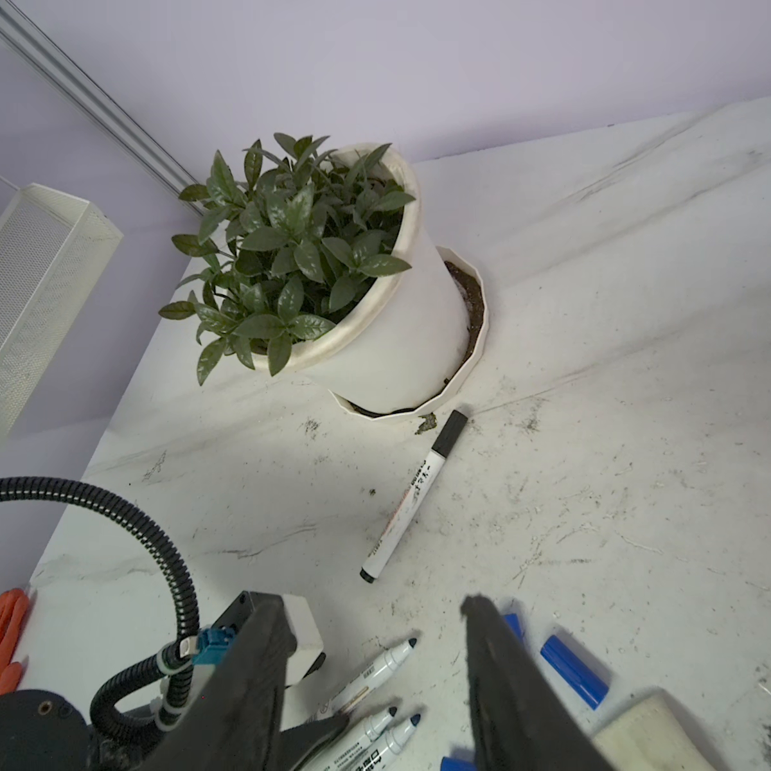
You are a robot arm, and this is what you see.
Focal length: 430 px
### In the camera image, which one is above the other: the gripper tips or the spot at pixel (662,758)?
the gripper tips

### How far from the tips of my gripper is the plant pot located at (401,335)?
8.1 inches

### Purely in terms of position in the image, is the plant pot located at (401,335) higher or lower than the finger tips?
higher

